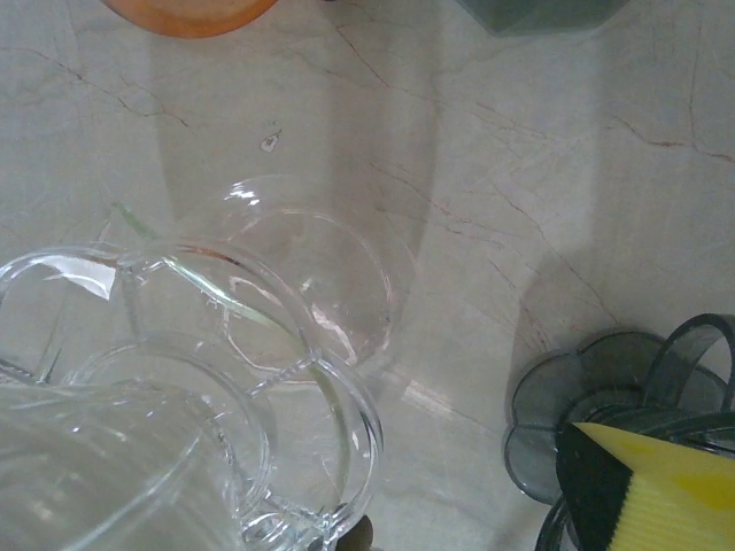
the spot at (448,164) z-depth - 18.8 cm
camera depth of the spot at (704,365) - 19.5 cm
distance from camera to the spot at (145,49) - 19.0 cm
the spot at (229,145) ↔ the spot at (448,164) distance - 9.5 cm
